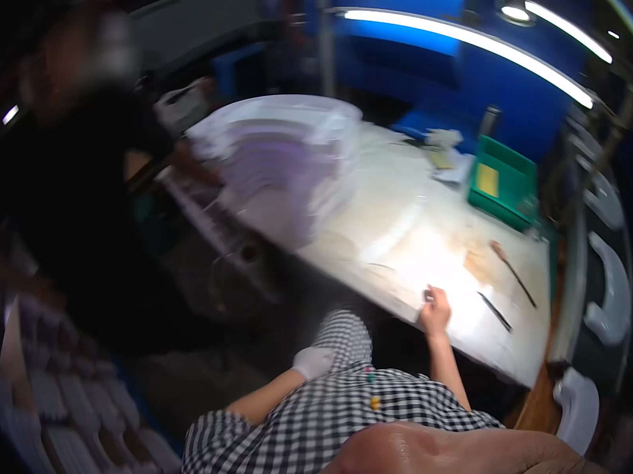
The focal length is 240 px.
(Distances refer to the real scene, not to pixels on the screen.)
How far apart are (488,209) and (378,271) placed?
475 millimetres

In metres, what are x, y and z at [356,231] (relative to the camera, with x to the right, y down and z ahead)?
(0.111, -0.015, 0.670)

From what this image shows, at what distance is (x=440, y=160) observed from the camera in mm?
783

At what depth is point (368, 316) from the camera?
67.38 inches

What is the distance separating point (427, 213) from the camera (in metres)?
0.697

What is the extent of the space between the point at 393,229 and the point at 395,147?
39.6 cm

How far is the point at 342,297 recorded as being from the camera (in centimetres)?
153.0

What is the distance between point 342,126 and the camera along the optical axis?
49.3 centimetres

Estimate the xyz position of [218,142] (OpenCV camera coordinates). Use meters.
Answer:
(-0.230, -0.220, 0.505)

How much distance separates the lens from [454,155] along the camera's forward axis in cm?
79.6

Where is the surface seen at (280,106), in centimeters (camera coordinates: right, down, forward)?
(-10.0, -35.0, 58.3)

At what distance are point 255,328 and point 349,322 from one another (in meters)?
0.869

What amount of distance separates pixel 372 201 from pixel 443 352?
46.9 cm

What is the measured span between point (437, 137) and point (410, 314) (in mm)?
780

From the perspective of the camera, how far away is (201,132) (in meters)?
0.468

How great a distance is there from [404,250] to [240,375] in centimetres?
115.7

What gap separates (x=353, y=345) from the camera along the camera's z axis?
58.3 centimetres

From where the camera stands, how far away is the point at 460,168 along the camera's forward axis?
2.506ft
